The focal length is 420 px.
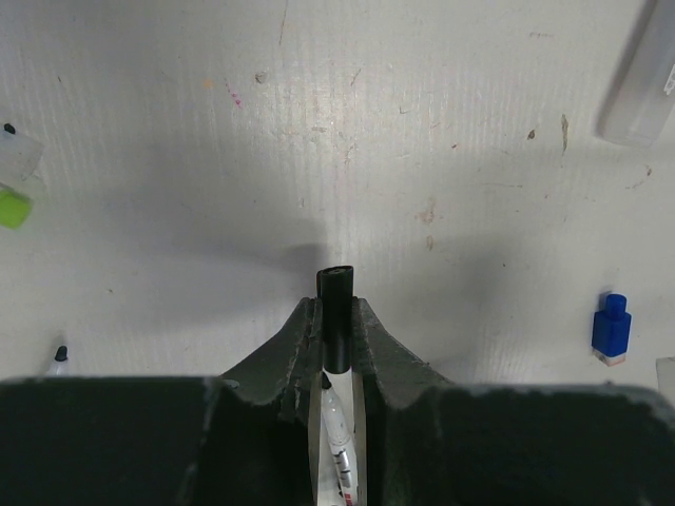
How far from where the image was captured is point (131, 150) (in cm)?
12.9

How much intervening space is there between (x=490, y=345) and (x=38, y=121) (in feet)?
0.663

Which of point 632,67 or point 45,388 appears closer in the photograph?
point 45,388

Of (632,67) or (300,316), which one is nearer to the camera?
(300,316)

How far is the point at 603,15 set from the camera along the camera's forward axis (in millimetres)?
157

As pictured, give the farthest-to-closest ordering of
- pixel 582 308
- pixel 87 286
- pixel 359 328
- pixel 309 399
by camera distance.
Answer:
pixel 582 308
pixel 87 286
pixel 359 328
pixel 309 399

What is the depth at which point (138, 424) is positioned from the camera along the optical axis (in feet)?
0.104

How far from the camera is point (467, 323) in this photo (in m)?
0.195

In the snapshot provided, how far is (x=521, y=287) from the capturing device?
0.196m

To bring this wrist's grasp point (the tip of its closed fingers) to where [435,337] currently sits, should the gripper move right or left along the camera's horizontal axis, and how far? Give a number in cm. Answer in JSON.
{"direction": "right", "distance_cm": 4.5}

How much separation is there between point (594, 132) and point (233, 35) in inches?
5.94

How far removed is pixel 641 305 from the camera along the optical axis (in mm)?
226

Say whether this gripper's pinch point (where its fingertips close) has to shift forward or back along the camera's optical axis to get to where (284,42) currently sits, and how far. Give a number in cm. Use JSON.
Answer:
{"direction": "back", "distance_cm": 1.9}

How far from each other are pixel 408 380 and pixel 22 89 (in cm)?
13.1

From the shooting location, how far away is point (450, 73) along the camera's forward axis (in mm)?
149

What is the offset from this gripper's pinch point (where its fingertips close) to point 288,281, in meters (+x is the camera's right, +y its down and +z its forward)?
(-0.019, -0.008, 0.012)

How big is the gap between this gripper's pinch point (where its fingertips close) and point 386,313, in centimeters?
3.8

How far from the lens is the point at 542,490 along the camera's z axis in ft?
0.093

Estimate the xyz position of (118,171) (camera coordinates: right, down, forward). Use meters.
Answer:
(-0.070, -0.027, 0.130)

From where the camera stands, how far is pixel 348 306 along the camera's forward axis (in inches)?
5.67

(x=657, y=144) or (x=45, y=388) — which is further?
(x=657, y=144)

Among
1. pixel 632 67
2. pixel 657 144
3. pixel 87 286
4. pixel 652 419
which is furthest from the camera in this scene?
pixel 657 144

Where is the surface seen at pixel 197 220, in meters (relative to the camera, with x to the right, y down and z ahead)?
(-0.049, -0.013, 0.143)

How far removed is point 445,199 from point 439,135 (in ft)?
0.085

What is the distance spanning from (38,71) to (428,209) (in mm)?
136

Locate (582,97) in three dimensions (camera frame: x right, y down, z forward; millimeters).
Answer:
(100, -65, 167)

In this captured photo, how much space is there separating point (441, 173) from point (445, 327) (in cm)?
7.2
